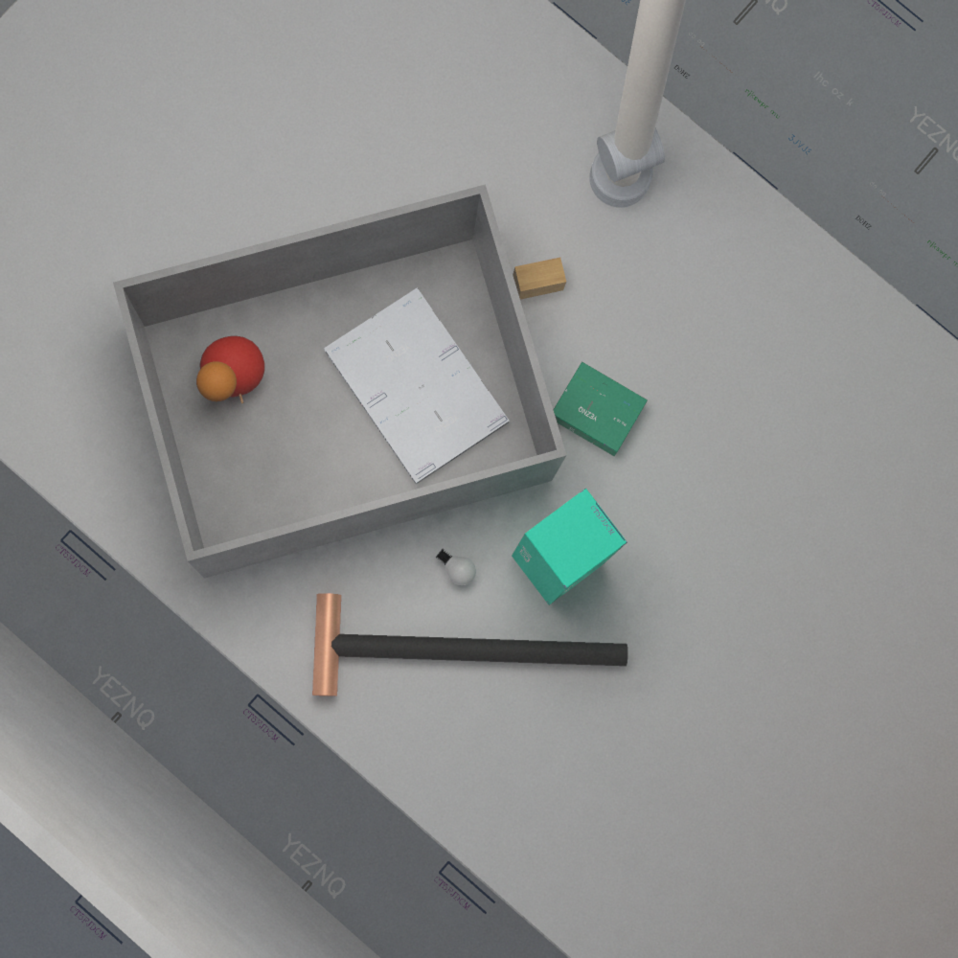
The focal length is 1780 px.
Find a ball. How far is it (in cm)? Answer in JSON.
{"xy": [216, 381], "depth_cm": 189.1}
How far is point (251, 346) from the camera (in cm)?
194.8
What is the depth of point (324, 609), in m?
1.940
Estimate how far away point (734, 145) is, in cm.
297.5
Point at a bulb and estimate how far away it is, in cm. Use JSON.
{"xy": [458, 568], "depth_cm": 195.0}
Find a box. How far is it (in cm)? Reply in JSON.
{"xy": [598, 408], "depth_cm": 198.8}
